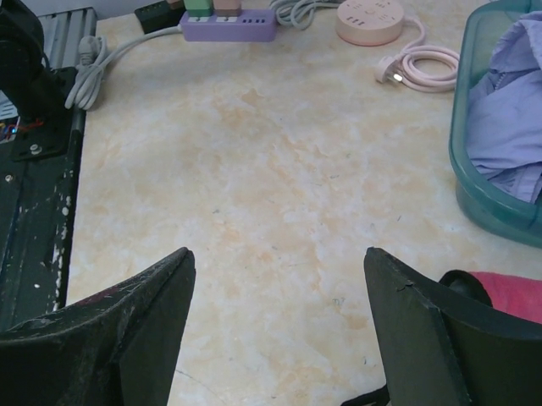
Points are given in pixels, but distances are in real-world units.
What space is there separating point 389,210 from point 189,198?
233mm

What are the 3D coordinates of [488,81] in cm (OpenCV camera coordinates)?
(27.2, -15.2, 44.0)

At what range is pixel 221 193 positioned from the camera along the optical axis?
44.0 centimetres

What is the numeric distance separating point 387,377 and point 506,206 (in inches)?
9.52

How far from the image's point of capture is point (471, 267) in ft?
1.150

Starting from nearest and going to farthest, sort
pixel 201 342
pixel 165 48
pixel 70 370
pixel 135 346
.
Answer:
pixel 70 370
pixel 135 346
pixel 201 342
pixel 165 48

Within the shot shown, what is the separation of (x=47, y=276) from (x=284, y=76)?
0.405m

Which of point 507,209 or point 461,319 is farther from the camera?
point 507,209

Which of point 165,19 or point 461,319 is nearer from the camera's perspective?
point 461,319

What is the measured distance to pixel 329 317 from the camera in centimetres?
34.0

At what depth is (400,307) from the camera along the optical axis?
0.102 meters

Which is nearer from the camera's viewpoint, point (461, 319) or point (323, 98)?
point (461, 319)

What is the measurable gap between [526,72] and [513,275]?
24.3cm

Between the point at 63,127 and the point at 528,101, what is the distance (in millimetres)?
584

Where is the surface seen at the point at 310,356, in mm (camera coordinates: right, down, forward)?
(35, 137, 323)

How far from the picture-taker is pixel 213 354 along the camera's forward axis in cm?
33.4

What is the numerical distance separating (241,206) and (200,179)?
0.227 feet

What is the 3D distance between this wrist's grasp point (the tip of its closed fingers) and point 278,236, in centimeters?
24.9

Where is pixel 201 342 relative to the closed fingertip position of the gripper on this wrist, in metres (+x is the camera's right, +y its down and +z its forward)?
(-0.069, 0.108, 0.193)

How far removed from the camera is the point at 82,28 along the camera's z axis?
0.701m

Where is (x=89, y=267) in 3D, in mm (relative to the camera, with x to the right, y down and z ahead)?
(-194, 70, 401)

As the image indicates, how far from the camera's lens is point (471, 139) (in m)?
0.398

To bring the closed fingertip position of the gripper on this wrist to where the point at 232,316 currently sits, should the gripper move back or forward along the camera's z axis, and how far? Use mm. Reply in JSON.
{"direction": "forward", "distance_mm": 203}

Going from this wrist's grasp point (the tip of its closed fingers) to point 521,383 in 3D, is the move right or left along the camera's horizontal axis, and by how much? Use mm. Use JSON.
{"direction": "right", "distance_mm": 33}

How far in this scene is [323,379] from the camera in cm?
31.0

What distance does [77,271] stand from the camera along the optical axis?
401mm

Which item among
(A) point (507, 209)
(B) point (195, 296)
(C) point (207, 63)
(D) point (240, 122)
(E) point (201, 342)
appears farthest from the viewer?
(C) point (207, 63)
